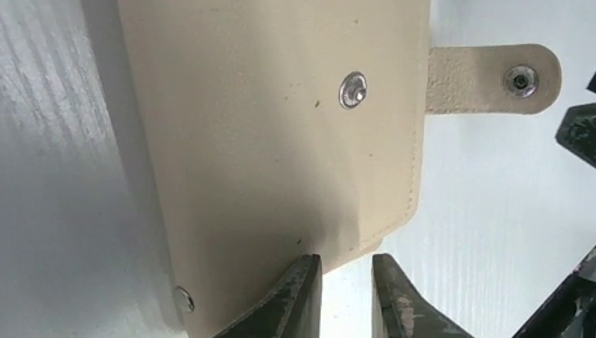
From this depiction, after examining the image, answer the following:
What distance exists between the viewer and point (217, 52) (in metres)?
0.109

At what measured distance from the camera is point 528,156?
0.246m

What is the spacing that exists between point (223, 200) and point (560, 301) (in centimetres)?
27.7

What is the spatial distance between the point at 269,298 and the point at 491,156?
0.146m

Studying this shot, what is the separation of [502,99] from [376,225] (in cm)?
5.4

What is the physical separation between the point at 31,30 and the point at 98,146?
2.4cm

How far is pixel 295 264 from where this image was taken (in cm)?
13.2

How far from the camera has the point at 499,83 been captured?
164 millimetres

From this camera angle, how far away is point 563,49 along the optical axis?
24.5cm

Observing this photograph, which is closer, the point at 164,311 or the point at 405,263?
the point at 164,311

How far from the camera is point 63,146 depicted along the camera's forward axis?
0.365 feet

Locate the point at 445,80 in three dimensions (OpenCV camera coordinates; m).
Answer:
(0.044, -0.026, 0.166)

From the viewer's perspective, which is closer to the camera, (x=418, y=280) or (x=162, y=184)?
(x=162, y=184)

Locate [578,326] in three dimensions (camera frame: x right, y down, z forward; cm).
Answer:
(17.7, 9.9, 33.2)

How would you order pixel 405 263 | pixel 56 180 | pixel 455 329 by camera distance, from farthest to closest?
1. pixel 405 263
2. pixel 56 180
3. pixel 455 329

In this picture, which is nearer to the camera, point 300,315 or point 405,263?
point 300,315

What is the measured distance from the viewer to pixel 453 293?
22.9 centimetres

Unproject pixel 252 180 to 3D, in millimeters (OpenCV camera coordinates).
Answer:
(-10, 3, 122)

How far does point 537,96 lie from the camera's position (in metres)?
0.161

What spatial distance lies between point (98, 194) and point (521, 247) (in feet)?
0.700

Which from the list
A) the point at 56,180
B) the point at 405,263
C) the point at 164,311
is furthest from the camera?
the point at 405,263

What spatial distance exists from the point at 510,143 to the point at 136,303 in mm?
168

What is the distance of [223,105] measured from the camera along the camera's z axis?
11.3cm
